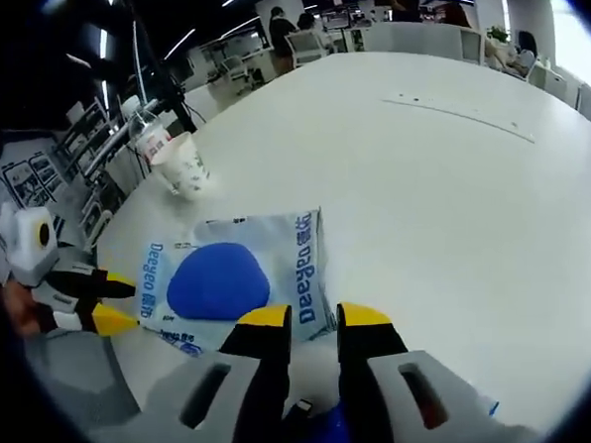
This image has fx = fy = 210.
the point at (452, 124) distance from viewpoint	21.4cm
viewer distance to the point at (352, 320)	8.7cm
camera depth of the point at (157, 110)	41.8cm
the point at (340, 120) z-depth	29.1cm
